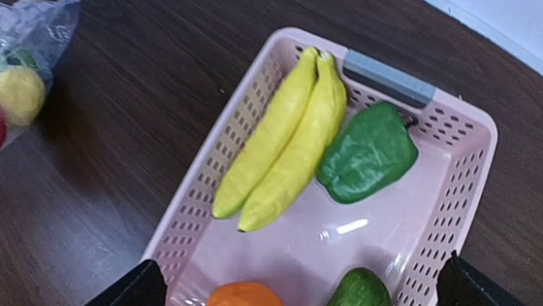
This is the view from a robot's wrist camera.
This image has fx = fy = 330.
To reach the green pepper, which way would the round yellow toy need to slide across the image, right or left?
Right
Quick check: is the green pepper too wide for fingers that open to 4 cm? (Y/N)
Y
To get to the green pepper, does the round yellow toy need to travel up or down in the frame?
Down
